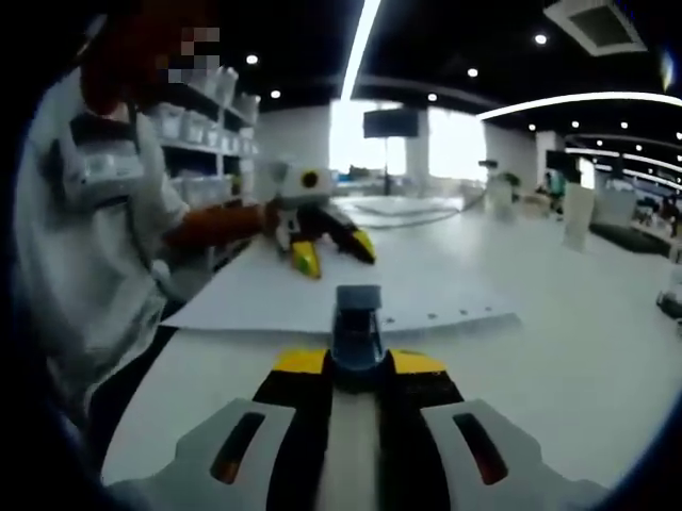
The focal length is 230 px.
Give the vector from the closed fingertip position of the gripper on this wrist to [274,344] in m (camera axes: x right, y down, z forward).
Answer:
(-0.066, 0.011, 0.011)

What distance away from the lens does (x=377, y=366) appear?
97 mm

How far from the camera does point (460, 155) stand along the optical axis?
4.368 meters

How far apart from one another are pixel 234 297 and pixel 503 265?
32.1 cm

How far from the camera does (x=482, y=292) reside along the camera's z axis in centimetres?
19.6

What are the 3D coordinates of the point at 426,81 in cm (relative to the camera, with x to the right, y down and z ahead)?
(140.5, -323.0, 334.9)

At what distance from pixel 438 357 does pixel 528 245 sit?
1.146 feet

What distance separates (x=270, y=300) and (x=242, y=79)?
4.008 meters

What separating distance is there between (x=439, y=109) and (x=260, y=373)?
17.746 ft

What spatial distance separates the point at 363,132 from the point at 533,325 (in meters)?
2.444

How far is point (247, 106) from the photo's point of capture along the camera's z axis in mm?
2754

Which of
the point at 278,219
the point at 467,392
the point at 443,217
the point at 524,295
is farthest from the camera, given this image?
the point at 443,217

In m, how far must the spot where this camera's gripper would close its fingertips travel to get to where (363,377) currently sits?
0.032

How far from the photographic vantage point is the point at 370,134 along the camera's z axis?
217.8cm

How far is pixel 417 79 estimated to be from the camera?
3.312 metres

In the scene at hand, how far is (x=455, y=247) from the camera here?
330 mm

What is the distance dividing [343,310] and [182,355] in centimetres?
12.4

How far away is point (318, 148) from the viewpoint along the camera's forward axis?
419.5 cm

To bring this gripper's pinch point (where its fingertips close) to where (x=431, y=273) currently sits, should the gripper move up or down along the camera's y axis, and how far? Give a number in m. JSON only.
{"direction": "up", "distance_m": 0.027}

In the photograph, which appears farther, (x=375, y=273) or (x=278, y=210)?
(x=278, y=210)

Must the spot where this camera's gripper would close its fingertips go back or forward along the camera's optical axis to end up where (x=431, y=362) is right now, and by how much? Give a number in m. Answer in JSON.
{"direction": "back", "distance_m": 0.041}

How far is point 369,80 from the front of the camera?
3.400 m

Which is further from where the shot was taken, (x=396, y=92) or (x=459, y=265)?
(x=396, y=92)

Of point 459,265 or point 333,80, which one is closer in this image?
point 459,265

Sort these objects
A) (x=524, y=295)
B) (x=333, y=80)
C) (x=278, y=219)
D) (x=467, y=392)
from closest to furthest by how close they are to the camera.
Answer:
1. (x=467, y=392)
2. (x=524, y=295)
3. (x=278, y=219)
4. (x=333, y=80)

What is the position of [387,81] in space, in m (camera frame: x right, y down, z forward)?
(0.622, -3.129, 3.381)

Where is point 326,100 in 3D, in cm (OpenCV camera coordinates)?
(-56.6, -302.7, 391.8)
